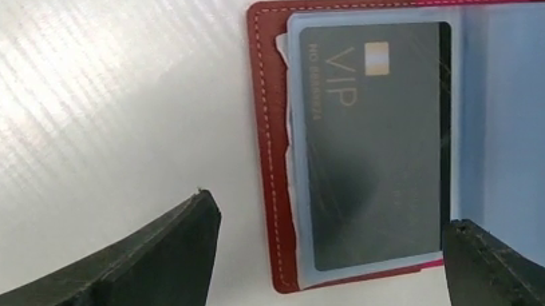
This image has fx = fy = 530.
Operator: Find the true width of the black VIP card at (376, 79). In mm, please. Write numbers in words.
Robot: fifty-two millimetres
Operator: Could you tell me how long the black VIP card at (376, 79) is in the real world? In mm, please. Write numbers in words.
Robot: eighty-six millimetres
